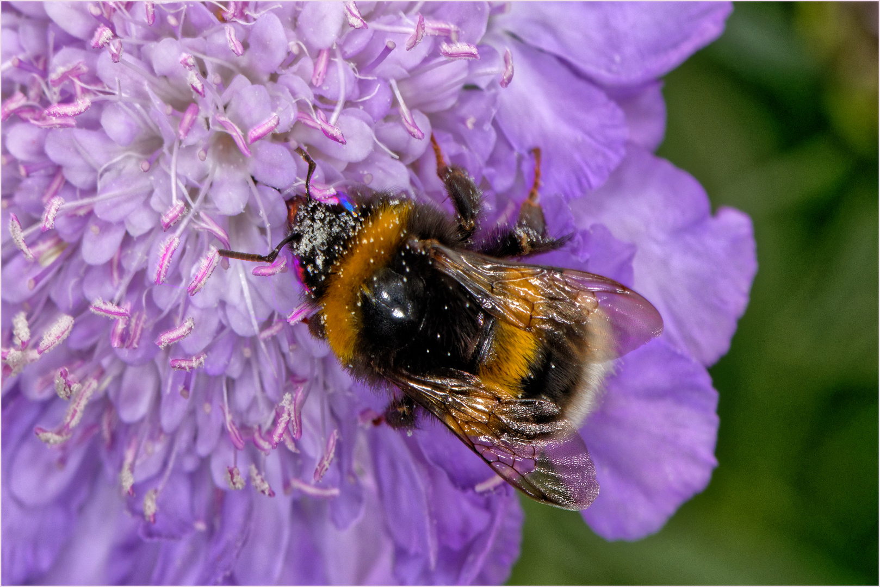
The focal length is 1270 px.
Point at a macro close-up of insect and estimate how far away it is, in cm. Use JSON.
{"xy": [465, 323], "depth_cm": 5.9}
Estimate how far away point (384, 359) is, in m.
0.060
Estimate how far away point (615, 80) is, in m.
0.065
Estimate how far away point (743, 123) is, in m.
0.081
